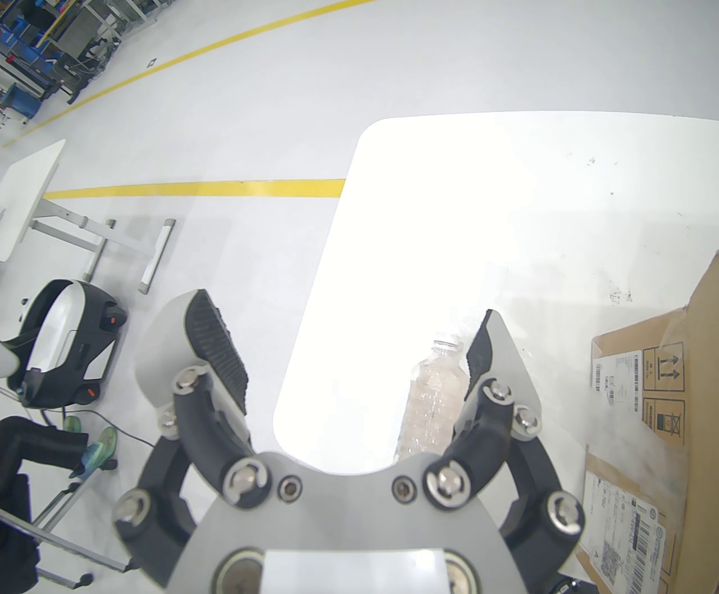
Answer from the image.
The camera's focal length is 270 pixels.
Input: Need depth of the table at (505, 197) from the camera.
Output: about 38.0 cm
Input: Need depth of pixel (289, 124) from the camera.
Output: about 150.4 cm
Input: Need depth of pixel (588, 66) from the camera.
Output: about 103.0 cm
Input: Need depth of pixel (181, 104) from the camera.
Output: about 201.6 cm
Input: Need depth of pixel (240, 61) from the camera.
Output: about 192.1 cm
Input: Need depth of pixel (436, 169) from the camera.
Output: about 42.8 cm
